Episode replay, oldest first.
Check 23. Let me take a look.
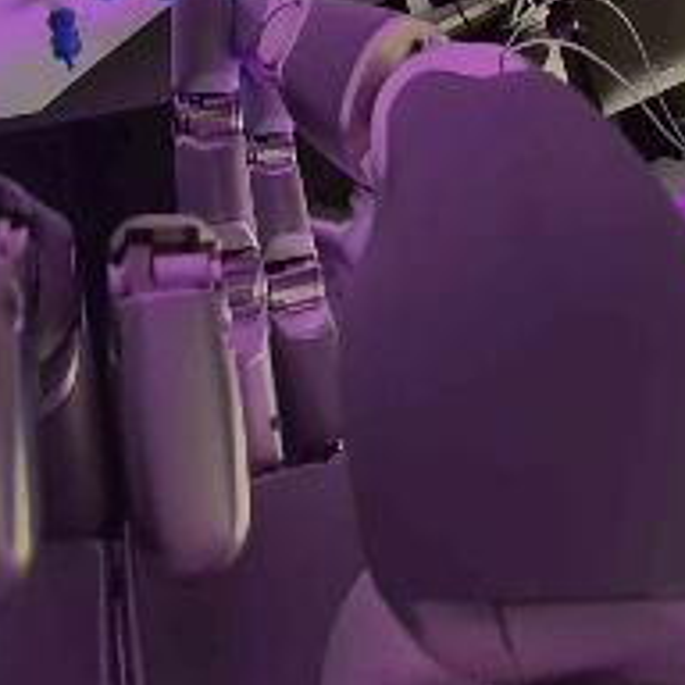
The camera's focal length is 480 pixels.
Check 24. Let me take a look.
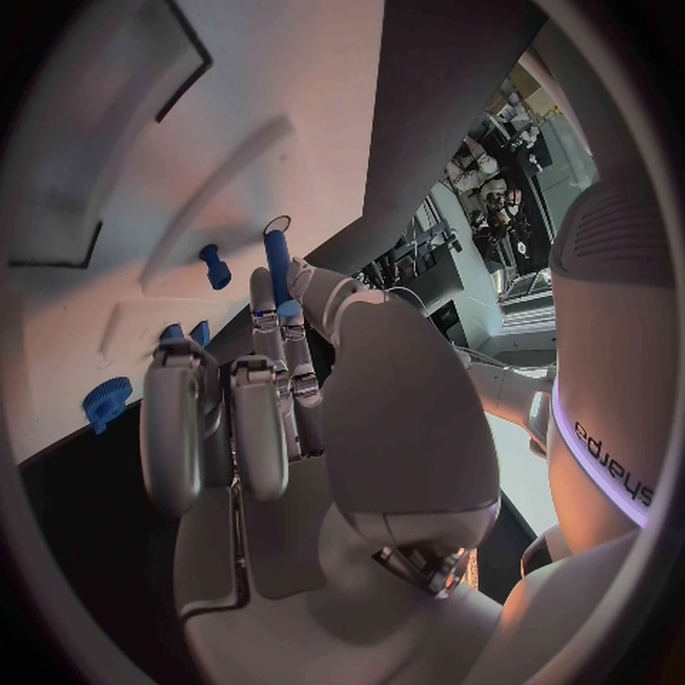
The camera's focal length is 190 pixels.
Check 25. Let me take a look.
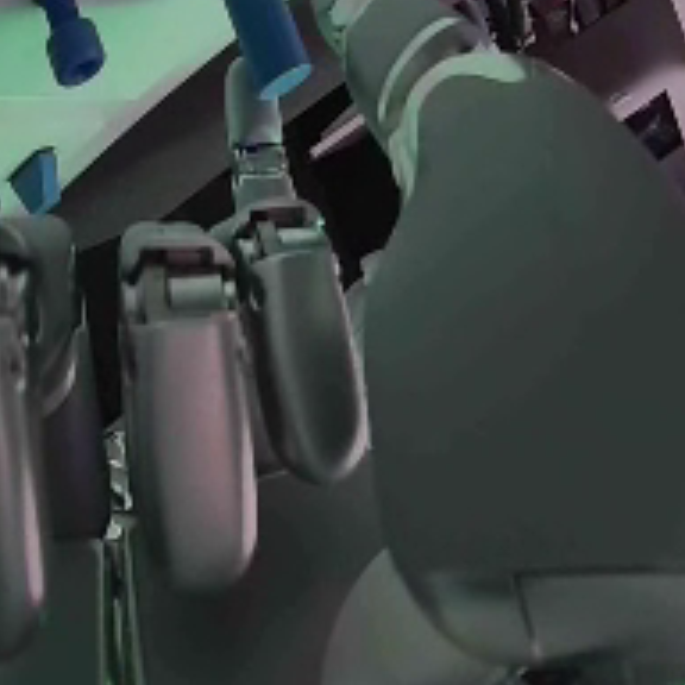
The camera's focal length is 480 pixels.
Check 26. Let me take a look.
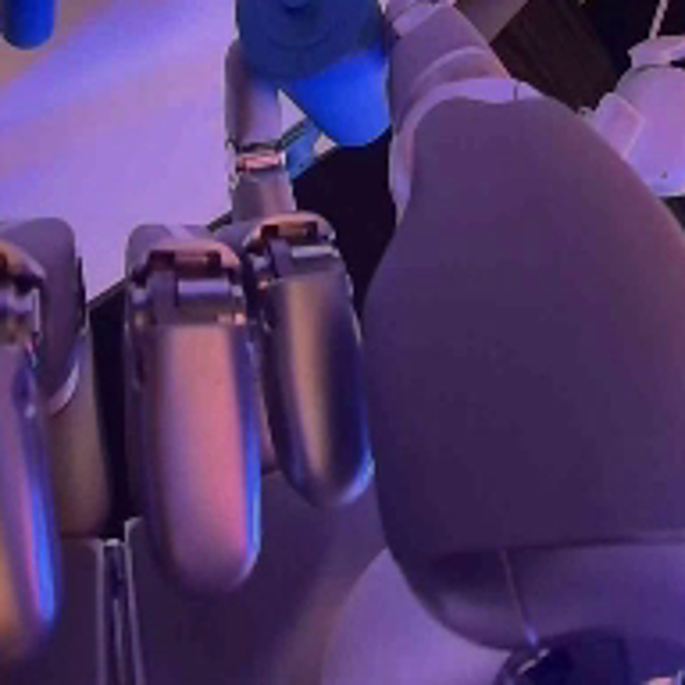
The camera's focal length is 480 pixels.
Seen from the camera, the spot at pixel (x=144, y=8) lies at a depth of 13 centimeters.
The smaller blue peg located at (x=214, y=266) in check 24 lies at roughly 9 centimeters from the camera.
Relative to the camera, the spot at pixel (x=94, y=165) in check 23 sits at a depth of 48 centimeters.
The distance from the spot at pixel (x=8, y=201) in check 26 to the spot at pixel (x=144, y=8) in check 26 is 9 centimeters.
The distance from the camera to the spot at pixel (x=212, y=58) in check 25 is 22 centimeters.
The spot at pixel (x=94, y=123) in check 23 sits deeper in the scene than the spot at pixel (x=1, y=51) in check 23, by 28 centimeters.
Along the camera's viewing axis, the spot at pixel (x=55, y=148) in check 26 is 15 centimeters out.
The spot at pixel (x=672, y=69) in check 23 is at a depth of 114 centimeters.
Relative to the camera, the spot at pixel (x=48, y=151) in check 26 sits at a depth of 15 centimeters.
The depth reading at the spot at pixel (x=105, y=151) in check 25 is 24 centimeters.
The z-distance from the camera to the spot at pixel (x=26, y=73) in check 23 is 24 centimeters.
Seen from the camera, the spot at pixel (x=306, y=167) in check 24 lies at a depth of 9 centimeters.
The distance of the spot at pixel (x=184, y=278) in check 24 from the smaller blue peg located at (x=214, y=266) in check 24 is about 3 centimeters.
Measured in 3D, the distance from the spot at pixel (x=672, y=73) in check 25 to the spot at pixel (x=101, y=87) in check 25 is 159 centimeters.
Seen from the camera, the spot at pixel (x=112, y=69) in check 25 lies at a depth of 15 centimeters.
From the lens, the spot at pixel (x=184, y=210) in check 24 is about 6 centimeters away.
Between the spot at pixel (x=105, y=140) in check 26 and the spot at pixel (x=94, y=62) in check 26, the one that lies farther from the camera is the spot at pixel (x=105, y=140) in check 26.
